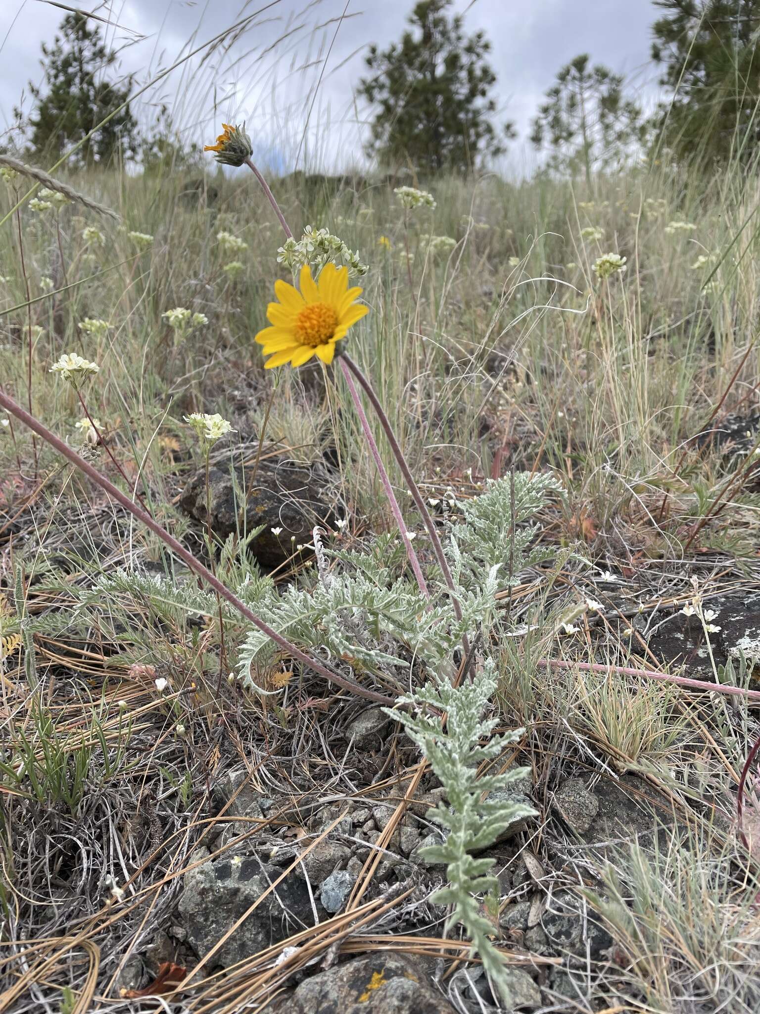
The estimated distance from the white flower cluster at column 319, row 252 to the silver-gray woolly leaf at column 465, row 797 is 29.7 centimetres.
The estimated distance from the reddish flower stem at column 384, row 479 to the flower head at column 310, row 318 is 10.2 centimetres.
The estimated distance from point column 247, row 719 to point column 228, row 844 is 7.7 centimetres.
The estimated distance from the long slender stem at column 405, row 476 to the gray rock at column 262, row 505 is 26.3 centimetres.
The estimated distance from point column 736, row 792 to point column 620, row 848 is 6.5 centimetres.
